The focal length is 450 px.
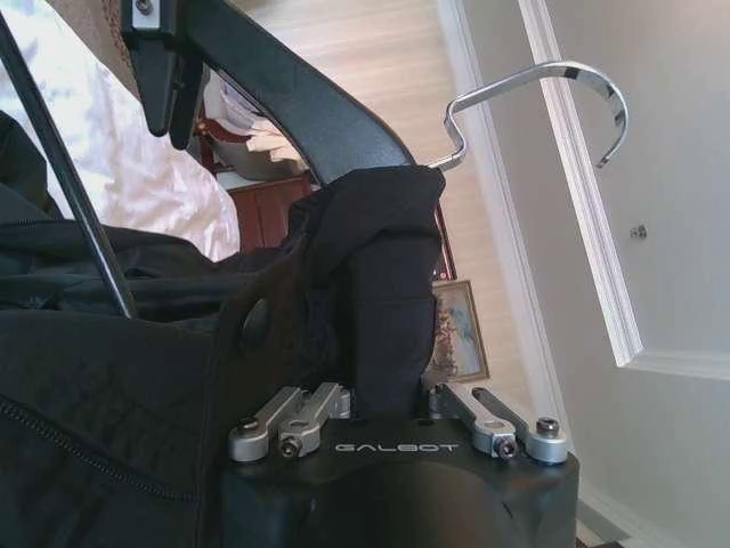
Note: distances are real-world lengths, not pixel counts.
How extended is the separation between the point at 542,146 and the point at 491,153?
838 millimetres

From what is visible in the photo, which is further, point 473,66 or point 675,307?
point 473,66

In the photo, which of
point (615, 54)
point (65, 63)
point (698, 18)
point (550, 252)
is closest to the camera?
point (65, 63)

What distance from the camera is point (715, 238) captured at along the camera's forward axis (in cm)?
192.8

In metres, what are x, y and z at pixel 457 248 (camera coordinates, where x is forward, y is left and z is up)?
(3.773, -0.829, 0.242)

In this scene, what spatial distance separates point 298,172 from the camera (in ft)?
10.74

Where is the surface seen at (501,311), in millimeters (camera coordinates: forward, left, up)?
(3699, -1174, -283)

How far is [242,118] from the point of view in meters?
3.19

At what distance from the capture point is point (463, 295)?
3.70 meters

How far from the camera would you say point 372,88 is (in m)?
3.98

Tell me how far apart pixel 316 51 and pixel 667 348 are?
11.714 ft

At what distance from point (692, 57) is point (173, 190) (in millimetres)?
2136

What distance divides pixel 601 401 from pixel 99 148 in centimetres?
316.4

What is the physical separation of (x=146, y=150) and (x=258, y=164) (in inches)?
94.45

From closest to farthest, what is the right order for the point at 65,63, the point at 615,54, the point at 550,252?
the point at 65,63, the point at 615,54, the point at 550,252

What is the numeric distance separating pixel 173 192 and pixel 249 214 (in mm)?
2149

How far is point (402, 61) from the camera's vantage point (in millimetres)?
4013

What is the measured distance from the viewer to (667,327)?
2338mm

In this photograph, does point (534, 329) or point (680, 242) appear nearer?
point (680, 242)

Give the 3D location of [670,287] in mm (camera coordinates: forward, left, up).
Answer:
(2268, -1592, -52)

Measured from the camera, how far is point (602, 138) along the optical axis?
8.422 feet

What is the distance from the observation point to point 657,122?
2.13 m
